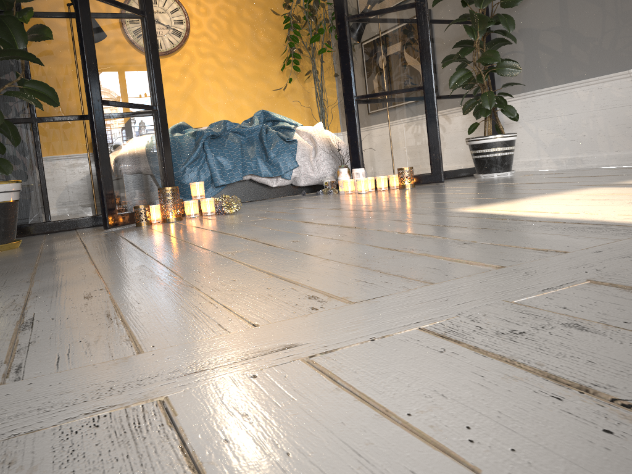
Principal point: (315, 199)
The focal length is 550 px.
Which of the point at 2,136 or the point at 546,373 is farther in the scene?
the point at 2,136

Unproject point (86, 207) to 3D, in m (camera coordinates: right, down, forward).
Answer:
(-1.33, 0.04, 3.15)

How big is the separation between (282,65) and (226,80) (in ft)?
2.42

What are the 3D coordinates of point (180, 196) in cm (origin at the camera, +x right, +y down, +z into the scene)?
(-95, -2, 382)

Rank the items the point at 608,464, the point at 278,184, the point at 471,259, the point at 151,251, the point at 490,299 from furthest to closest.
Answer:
the point at 278,184 → the point at 151,251 → the point at 471,259 → the point at 490,299 → the point at 608,464

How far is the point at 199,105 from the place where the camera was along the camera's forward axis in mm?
6087

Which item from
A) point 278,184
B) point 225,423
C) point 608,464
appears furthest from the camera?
point 278,184

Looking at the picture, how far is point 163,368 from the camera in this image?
636 mm

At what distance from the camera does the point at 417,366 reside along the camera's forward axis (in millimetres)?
560

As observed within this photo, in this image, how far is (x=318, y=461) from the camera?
0.40m

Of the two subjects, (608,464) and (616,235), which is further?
(616,235)

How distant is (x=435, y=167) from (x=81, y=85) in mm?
2268

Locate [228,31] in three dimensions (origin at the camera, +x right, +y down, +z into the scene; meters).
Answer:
(-1.00, -1.92, 6.22)

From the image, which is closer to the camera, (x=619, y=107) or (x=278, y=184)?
(x=619, y=107)

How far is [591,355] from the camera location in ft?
1.78

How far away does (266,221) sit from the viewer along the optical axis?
7.81 feet

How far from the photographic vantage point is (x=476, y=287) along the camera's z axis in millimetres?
851

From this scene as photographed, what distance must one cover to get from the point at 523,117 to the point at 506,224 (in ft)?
9.90

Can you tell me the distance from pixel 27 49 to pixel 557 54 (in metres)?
3.42

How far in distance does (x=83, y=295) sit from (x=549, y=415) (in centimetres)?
96

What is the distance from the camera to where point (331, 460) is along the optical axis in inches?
15.7

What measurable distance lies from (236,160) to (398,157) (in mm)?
1152

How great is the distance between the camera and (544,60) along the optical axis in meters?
3.99
